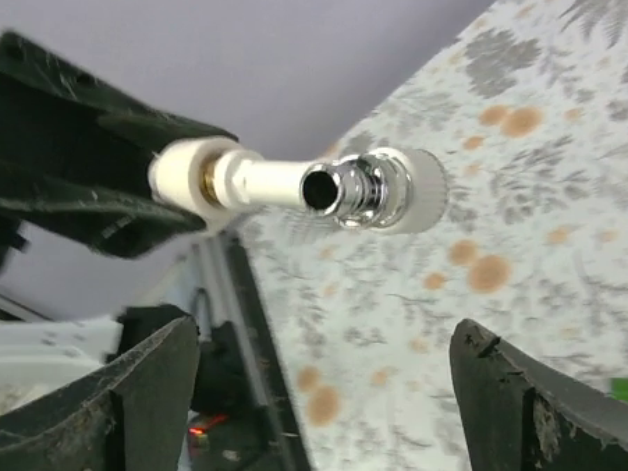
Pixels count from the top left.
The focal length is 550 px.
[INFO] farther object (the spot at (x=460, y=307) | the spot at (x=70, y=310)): spot at (x=70, y=310)
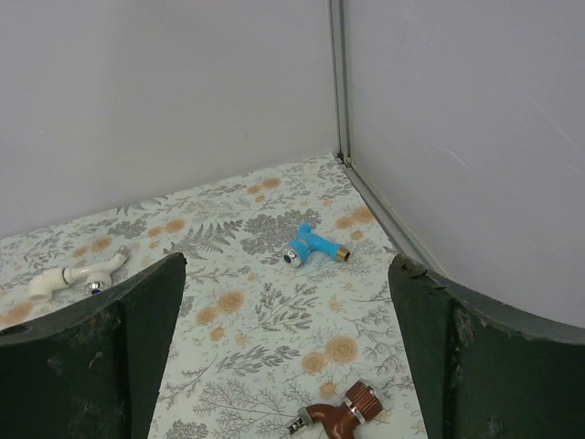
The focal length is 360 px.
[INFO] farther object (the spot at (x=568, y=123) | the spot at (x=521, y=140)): spot at (x=521, y=140)
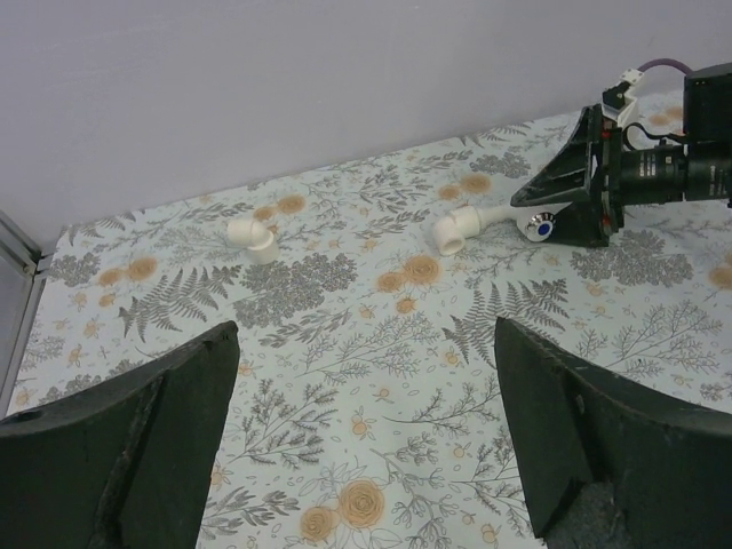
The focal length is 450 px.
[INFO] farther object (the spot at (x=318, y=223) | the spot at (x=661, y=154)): spot at (x=318, y=223)
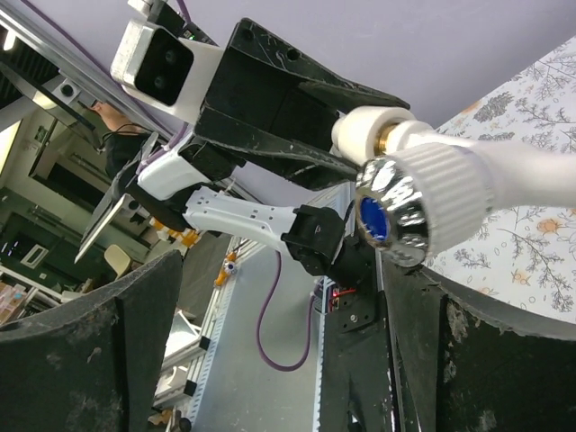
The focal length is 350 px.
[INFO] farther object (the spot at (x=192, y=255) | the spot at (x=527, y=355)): spot at (x=192, y=255)
